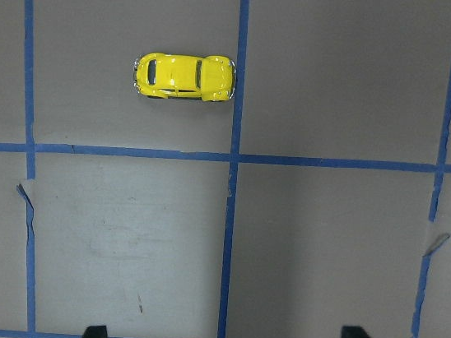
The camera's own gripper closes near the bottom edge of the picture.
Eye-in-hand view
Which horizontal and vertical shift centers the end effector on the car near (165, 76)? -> You'd go 1.7 in to the left and 6.3 in up.
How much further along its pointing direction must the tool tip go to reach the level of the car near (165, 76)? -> About 10.5 in.
